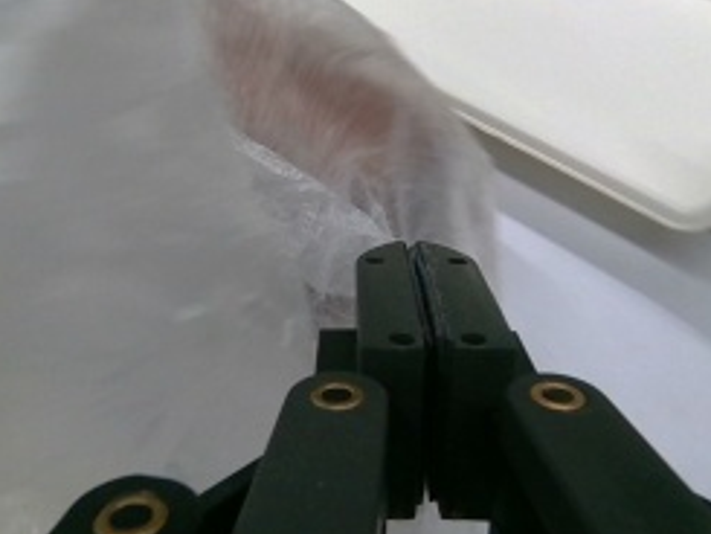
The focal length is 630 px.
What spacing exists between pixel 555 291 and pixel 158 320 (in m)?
0.122

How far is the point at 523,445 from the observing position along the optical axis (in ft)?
0.222

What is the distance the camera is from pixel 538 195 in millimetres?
224

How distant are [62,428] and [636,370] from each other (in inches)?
6.26

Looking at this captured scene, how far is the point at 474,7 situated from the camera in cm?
30.2

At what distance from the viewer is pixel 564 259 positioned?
206 mm

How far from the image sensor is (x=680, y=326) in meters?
0.190

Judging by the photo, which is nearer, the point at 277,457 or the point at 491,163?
the point at 277,457

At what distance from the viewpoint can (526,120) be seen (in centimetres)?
24.9

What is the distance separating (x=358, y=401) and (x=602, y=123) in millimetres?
213

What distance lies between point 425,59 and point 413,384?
0.222 m

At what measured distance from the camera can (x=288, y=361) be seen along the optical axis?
6.98 inches

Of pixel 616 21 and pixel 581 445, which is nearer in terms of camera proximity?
pixel 581 445

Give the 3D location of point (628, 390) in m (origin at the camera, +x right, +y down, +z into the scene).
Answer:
(0.077, 0.035, 0.177)

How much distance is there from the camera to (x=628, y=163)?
23.3 cm

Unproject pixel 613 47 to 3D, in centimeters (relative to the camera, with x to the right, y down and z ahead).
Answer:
(11.5, -9.8, 28.1)

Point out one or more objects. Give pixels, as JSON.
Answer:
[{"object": "thin film", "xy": [33, 216]}]

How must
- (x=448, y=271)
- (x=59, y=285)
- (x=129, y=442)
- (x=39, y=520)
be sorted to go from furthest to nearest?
(x=59, y=285), (x=129, y=442), (x=39, y=520), (x=448, y=271)
